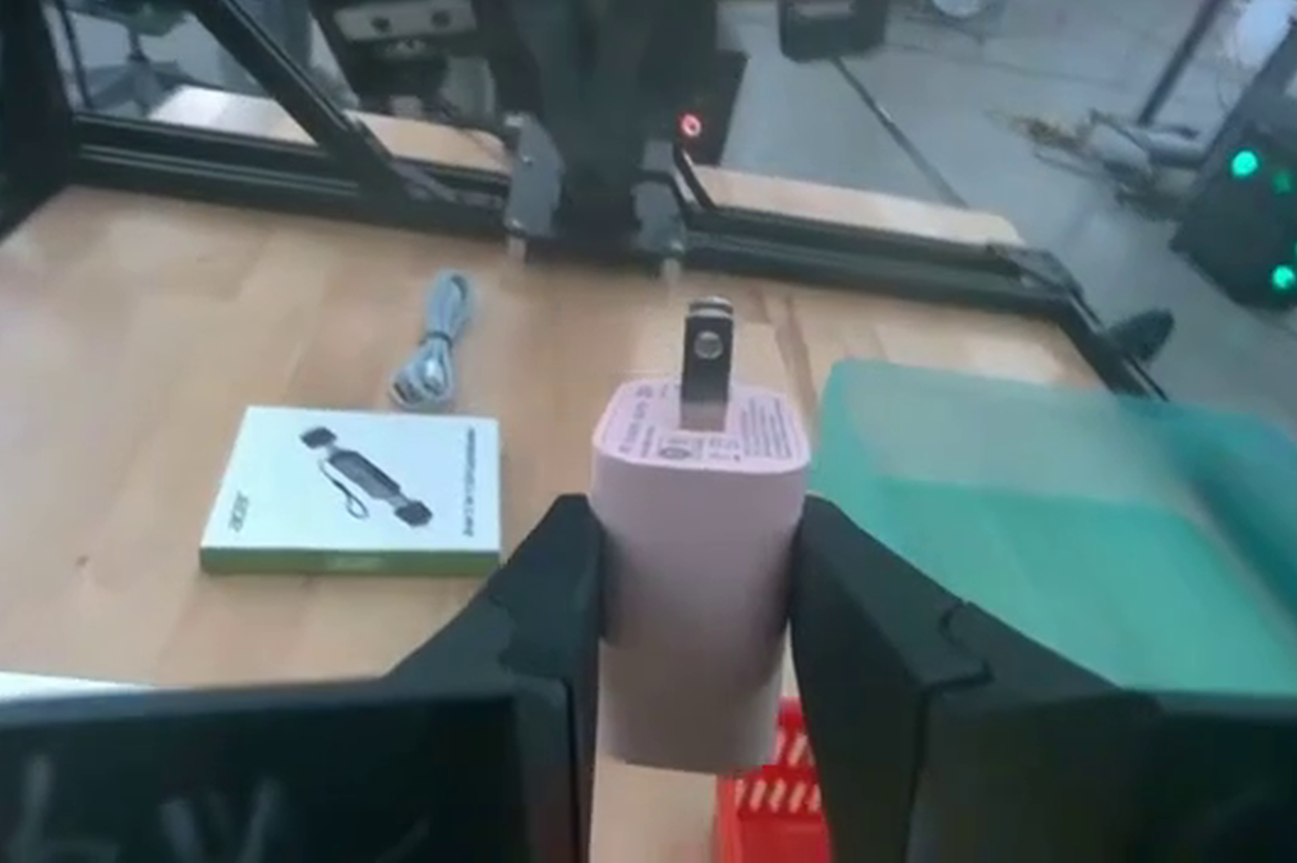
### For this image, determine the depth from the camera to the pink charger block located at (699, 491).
~9.4 cm.

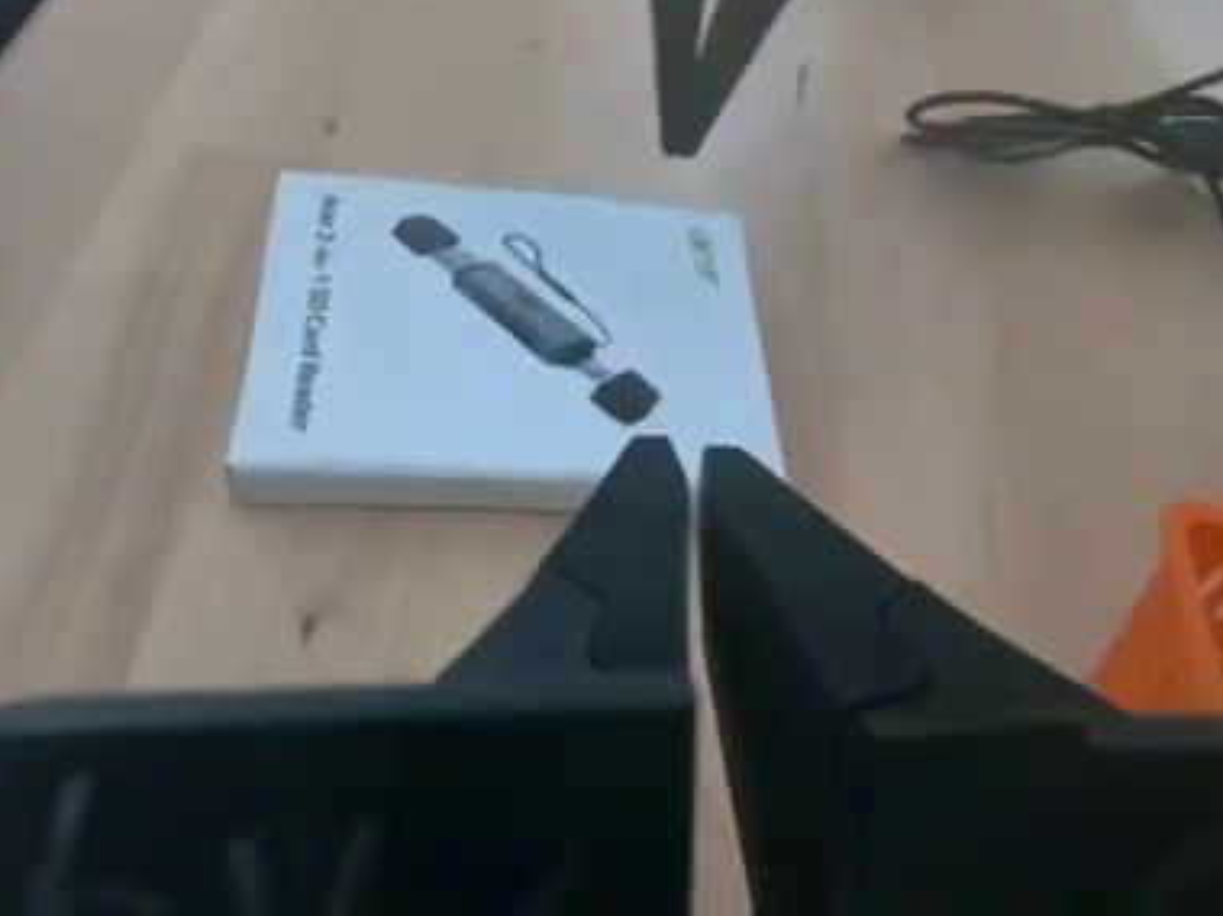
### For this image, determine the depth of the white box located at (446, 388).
~22.8 cm.

